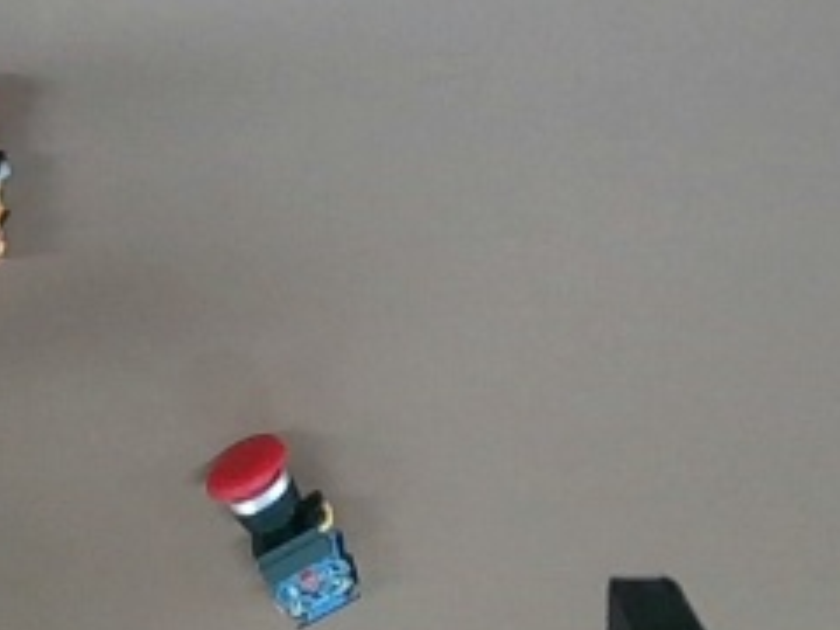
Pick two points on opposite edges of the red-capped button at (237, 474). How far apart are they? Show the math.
True span ≈ 3.7 cm
Opposite edges: (207, 490), (285, 451)
Span in the image = √((285 - 207)² + (490 - 451)²) = 87 px
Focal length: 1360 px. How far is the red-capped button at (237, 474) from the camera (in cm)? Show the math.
Depth = focal length · true span / span in the image = 1360 · 3.7 / 87 = 57.8 cm
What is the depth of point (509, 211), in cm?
58.9
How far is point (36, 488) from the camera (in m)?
0.601
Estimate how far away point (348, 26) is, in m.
0.572
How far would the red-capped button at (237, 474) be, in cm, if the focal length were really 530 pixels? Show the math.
Depth = focal length · true span / span in the image = 530 · 3.7 / 87 = 22.5 cm
